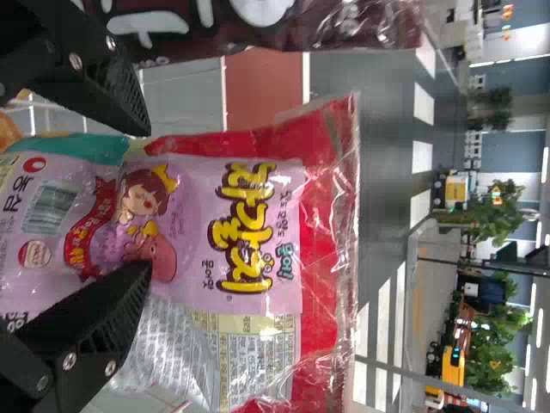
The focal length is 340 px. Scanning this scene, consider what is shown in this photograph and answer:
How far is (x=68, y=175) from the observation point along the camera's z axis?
168 mm

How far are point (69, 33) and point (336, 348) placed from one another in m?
0.165

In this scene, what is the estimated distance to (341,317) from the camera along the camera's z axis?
6.36 inches

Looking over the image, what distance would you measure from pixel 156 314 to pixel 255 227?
0.060 metres

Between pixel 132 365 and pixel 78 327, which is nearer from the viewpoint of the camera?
pixel 78 327

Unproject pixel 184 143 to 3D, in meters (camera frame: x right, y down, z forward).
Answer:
(-0.045, -0.030, 0.163)

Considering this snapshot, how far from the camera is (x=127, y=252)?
15.1 cm

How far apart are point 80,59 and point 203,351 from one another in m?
0.120

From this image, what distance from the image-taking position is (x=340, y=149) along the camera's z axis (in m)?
0.156

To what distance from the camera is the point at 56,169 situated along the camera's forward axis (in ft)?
0.551

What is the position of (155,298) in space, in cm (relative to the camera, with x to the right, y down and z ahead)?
(-5.4, 4.1, 14.7)

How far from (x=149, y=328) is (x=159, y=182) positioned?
0.065 metres

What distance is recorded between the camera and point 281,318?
14.1 centimetres

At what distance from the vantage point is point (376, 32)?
0.147 metres

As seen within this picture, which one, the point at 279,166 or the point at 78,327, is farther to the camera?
the point at 279,166

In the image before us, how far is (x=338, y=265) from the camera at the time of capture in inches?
6.21

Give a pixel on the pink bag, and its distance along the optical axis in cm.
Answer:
(190, 216), 14.1 cm
